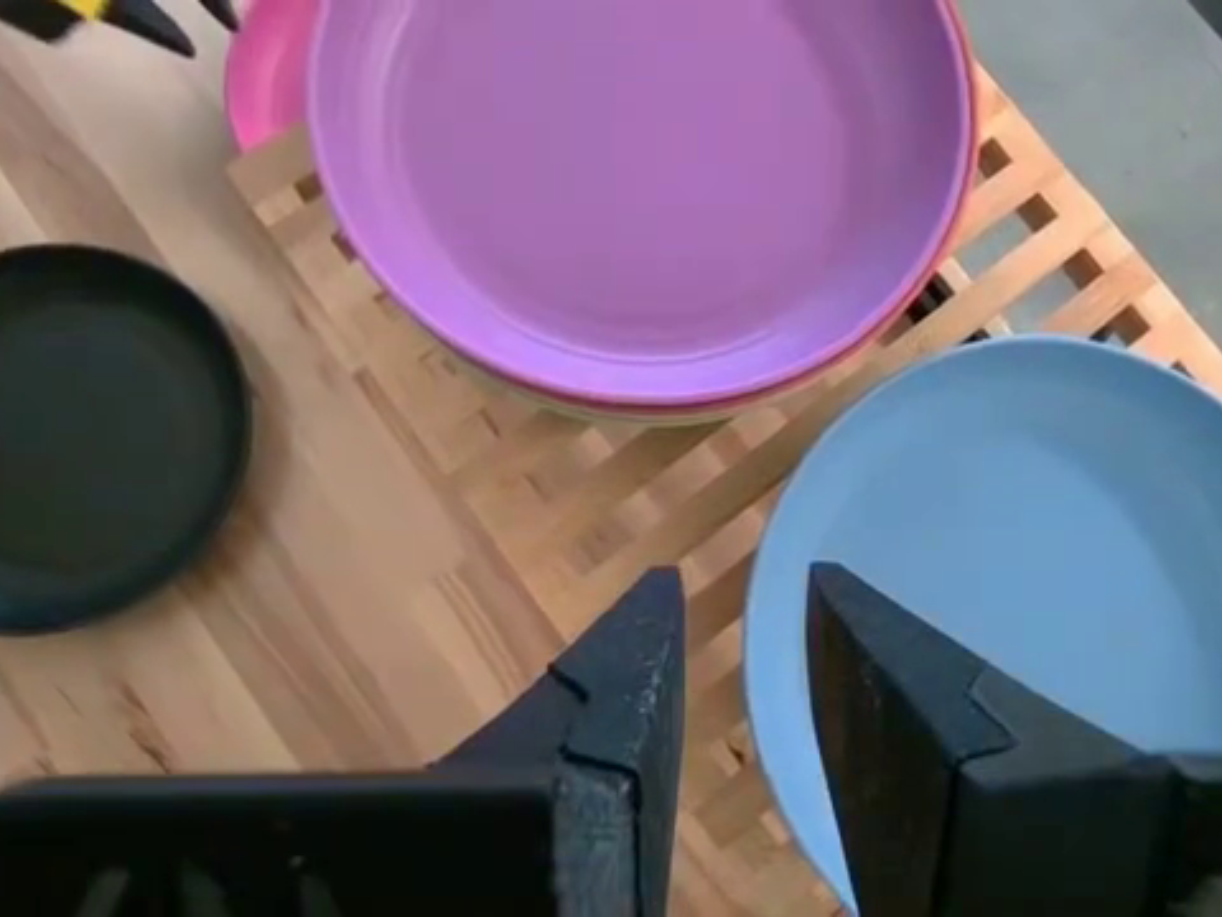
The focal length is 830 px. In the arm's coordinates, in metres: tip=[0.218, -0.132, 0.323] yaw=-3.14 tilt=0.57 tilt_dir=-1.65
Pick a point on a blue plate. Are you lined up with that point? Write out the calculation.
Blue plate: pixel (1065, 587)
Going straight down, the gripper lands at: (660, 625)
Error right in the image ≈ 0.128 m
Error up in the image ≈ 0.011 m
Image right, in the arm's axes = (cos(yaw), sin(yaw)) = (cos(-3.14), sin(-3.14)) = (-1.000, -0.002)
Image up, in the arm's axes = (-sin(yaw), cos(yaw)) = (0.002, -1.000)
Move = error right × image right + error up × image up = 0.128 × (-1.000, -0.002) + 0.011 × (0.002, -1.000) = (-0.128, -0.011) m
Target = tip + move = (0.218, -0.132) + (-0.128, -0.011) = (0.090, -0.143) m
Distance to move = √((-0.128)² + (-0.011)²) = 0.128 m
Lined up (within 0.02 m)? 0.128 ≥ 0.02, so no
